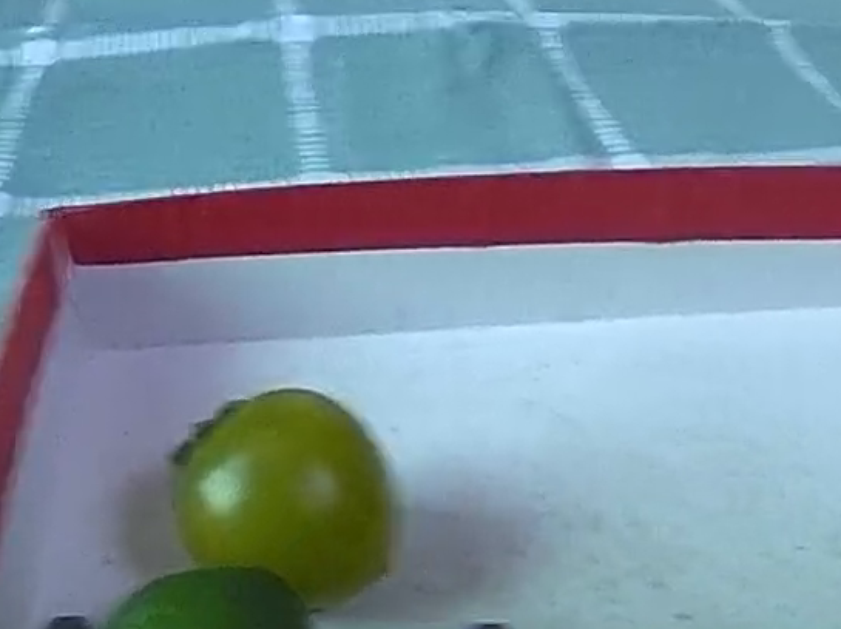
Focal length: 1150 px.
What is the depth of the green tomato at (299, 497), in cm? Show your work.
Actual size ≈ 3.3 cm
Endpoints: (175, 497), (389, 497)
Size in the image = 389 - 175 = 214 px
Depth = focal length · actual size / size in the image = 1150 · 3.3 / 214 = 17.7 cm
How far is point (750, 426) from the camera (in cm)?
21.6
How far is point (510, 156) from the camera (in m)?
0.32
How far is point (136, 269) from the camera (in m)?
0.24
